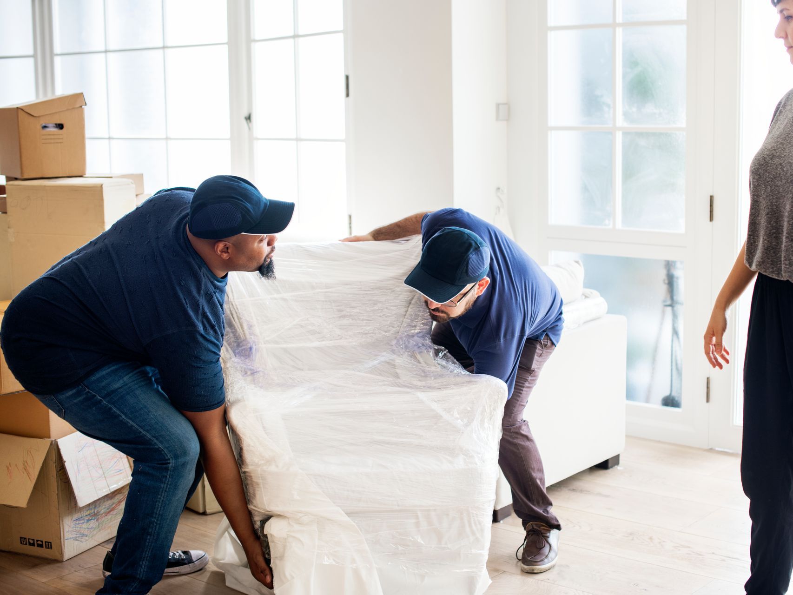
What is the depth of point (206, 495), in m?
2.62
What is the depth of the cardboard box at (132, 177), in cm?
303.1
